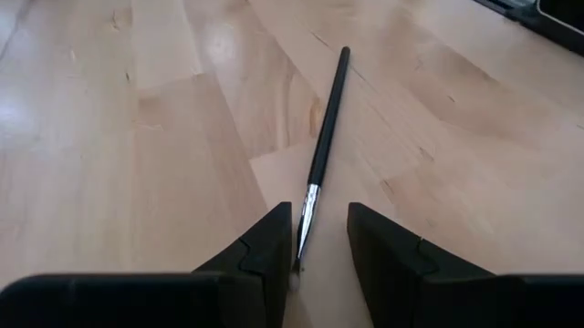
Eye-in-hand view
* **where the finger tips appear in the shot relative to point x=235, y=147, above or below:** below
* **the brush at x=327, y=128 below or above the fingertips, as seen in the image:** above
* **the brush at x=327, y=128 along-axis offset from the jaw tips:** 3.9 cm
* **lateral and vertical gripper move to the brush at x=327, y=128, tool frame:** 0.5 cm right, 2.5 cm up
